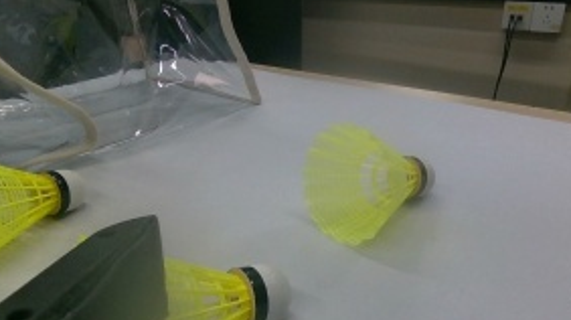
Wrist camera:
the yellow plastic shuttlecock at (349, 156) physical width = 59 mm
